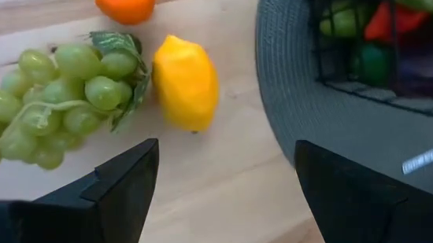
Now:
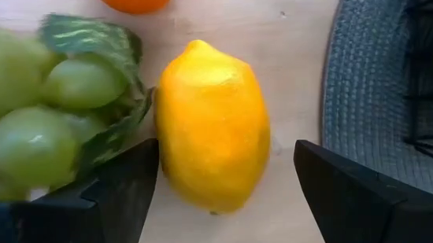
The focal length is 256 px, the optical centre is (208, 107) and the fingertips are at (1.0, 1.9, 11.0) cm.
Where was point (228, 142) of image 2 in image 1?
[195, 85]
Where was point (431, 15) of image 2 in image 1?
out of view
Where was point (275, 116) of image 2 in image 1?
[227, 74]
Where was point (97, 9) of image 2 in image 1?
[109, 24]
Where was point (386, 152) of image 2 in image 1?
[305, 89]
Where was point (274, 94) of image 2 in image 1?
[225, 61]
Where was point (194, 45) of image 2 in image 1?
[168, 38]
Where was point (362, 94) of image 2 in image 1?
[283, 54]
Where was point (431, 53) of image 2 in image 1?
[319, 21]
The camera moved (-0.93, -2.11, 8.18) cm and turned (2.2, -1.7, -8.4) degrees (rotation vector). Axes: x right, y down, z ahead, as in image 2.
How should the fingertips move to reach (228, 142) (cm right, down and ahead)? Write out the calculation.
Same point in image 1: (195, 85)
Lens distortion: small
Without the rotation = (195, 85) rotated by (-2.2, 1.7, 8.4) degrees = (205, 94)
Disparity in y = 94 − 142 = -48 px
Pixels from centre = 94 − 107 = -13 px
Depth = (focal length × move down − pixels from centre × move ahead) ÷ disparity = (256 × (-2.11) − (-13) × 8.18) ÷ (-48) = (-540.16 − (-106.34)) ÷ (-48) = -433.82 ÷ (-48) = 9.0 cm
Right of the camera = (x − centre x) × depth ÷ focal length = (228 − 208) × 9.0 ÷ 256 = 0.7 cm
Down from the camera = (y − centre y) × depth ÷ focal length = (142 − 107) × 9.0 ÷ 256 = 1.2 cm
From the fingertips = (right, down, depth) − fingertips = (0.7, 1.2, 9.0) − (1.0, 1.9, 11.0) = (-0.3, -0.7, -2.0) cm
Between the fingers? maybe
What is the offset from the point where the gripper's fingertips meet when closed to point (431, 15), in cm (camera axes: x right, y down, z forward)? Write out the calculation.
Same point in image 1: out of view, so can't triangulate
Estimated depth ≈ 14.3 cm
Right of the camera ≈ 12.6 cm
Down from the camera ≈ -5.2 cm
From the fingertips = (right, down, depth) − fingertips = (12.6, -5.2, 14.3) − (1.0, 1.9, 11.0) = (11.6, -7.1, 3.3) cm
Between the fingers? no
